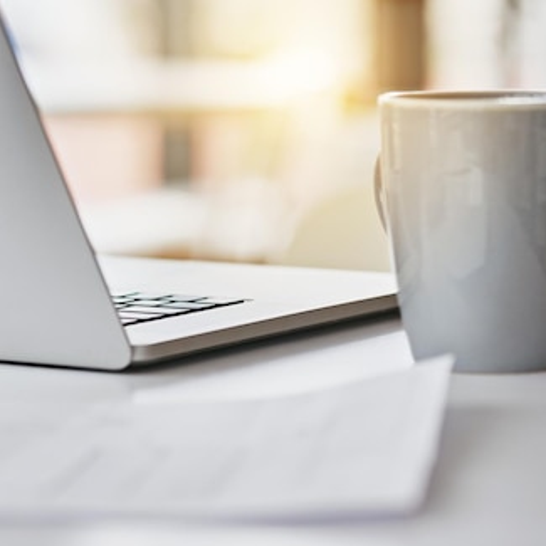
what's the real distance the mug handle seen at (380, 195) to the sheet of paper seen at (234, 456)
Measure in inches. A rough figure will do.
roughly 9 inches
